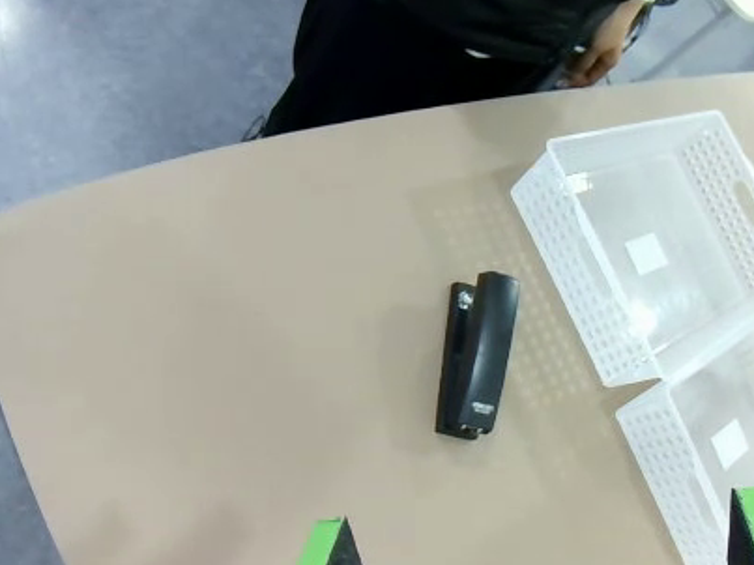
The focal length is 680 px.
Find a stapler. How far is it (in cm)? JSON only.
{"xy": [478, 356], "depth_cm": 46.1}
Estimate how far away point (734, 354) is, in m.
0.685
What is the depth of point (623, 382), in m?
0.553
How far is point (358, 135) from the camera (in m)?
0.519
